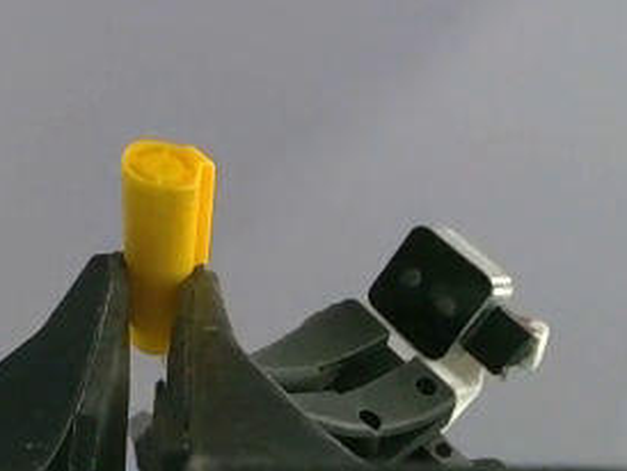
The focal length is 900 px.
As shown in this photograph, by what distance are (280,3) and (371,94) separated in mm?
115

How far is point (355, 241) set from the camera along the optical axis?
78.1 cm

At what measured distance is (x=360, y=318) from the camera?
13.35 inches

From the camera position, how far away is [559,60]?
0.795 meters

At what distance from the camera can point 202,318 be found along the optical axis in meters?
0.115

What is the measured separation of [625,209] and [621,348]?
0.378 ft

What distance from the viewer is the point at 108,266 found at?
0.444 ft

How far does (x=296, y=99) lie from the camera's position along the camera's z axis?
0.784 m

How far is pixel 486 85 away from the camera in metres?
0.792

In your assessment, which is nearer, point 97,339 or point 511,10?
point 97,339

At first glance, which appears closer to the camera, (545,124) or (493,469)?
(493,469)

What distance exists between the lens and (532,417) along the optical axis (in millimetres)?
780

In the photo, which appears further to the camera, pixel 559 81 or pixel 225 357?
pixel 559 81

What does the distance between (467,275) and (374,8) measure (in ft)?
1.589

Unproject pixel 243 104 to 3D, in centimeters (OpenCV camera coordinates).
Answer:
(-6.2, -11.6, 78.1)

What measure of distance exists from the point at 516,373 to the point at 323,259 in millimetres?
183

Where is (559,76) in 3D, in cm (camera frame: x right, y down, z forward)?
(20.7, -13.7, 79.5)

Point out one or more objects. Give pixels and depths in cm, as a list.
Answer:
- yellow marker cap [168, 213]: 12.7 cm
